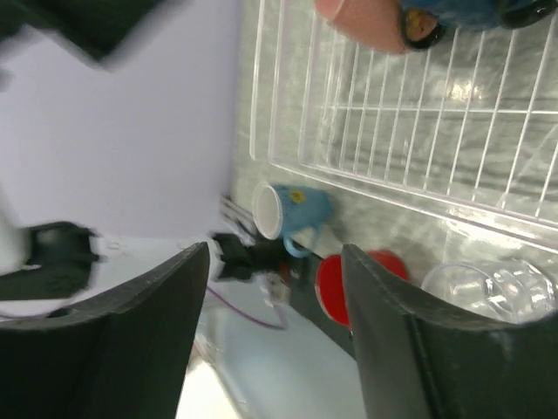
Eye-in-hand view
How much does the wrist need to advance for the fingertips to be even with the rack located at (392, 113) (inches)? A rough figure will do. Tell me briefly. Close to 12 in.
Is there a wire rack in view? Yes, there is a white wire rack in view.
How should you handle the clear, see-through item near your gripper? Grip it gently and move it slowly, since it may be breakable.
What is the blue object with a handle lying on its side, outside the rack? A blue mug.
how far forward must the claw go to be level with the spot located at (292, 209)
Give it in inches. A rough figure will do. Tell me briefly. 9 in ahead.
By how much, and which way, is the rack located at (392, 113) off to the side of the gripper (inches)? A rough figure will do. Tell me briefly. 6 in to the right, roughly.
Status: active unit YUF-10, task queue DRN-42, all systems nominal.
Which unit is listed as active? YUF-10
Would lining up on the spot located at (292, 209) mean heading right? yep
